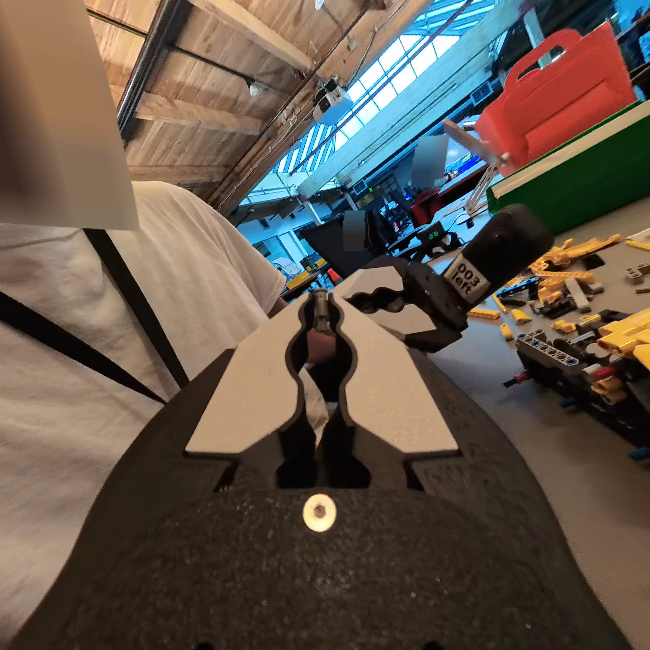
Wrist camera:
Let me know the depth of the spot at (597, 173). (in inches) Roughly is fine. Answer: about 15 in
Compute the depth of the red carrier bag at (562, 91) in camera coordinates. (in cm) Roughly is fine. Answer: about 74 cm
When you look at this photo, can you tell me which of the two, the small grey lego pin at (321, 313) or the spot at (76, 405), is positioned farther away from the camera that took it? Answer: the spot at (76, 405)
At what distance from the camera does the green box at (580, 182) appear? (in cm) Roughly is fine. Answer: about 40 cm
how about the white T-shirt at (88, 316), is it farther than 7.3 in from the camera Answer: yes
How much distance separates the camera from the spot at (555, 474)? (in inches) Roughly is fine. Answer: about 6 in
